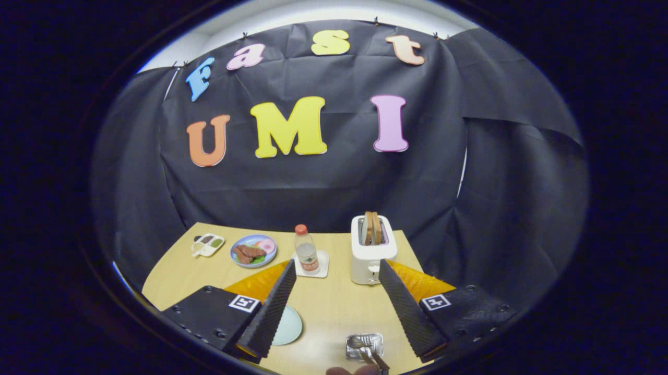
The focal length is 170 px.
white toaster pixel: <369, 255>
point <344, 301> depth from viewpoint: 37.8 cm.
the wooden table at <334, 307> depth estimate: 35.6 cm.
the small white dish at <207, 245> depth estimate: 53.5 cm.
